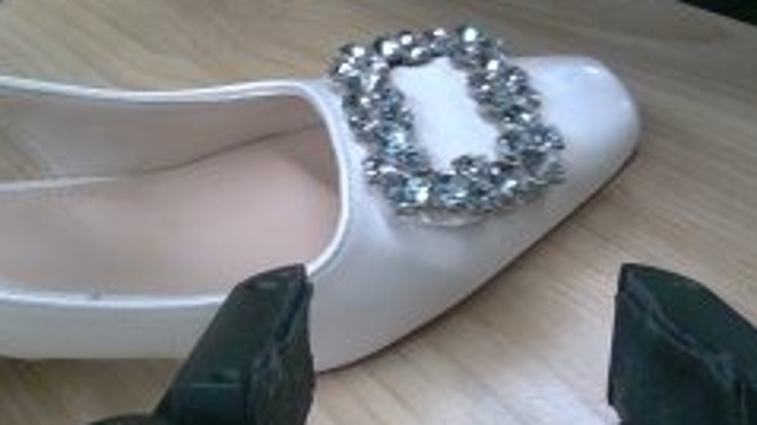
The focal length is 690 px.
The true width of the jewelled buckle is 3.8 cm.
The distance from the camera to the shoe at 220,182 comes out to 19.6 cm.
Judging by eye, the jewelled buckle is 13.9 cm from the camera.
